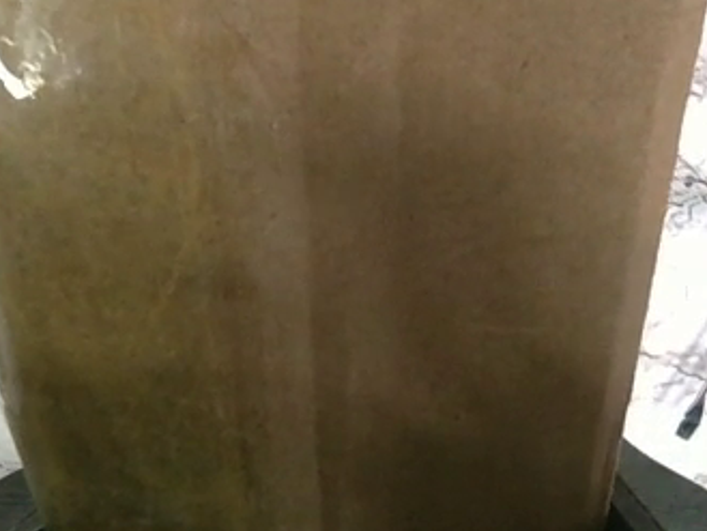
How far back from the lens is the cardboard box @ (308, 198)? Give it in millimeters. Use a full sentence.
Answer: The distance from the camera to the cardboard box @ (308, 198) is 69 mm.
I want to know how far the point at (460, 222) is from the camera. Give it in millimeters. Use a full sentence.
Answer: From the viewpoint of this photo, the point at (460, 222) is 71 mm away.
Could you tell me how far apart the point at (37, 370) and the cardboard box @ (308, 198) really are? Give it in millimeters. Use a full sentence.
Answer: A string stretched from the point at (37, 370) to the cardboard box @ (308, 198) would measure 29 mm.
Looking at this photo, what's the depth of the point at (224, 231)? Give it in millimeters. Use a full sentence.
Answer: The point at (224, 231) has a depth from the camera of 70 mm.
Depth check: which is nearer the camera, the point at (22, 112) or the point at (632, 437)? Use a full sentence.
Answer: Of the point at (632, 437) and the point at (22, 112), the one nearer the lens is the point at (22, 112).
Tell me the distance between the camera and the point at (662, 514). Give it in millimeters. Use a full sentence.
Answer: The estimated depth of the point at (662, 514) from the camera is 85 mm.
Could you estimate how far the point at (37, 370) is from the camera? Give it in millimeters. Use a full sentence.
Answer: The scene depth at the point at (37, 370) is 75 mm.
Are the camera and the point at (164, 329) separated by more than 100 mm? True or false?
Answer: False
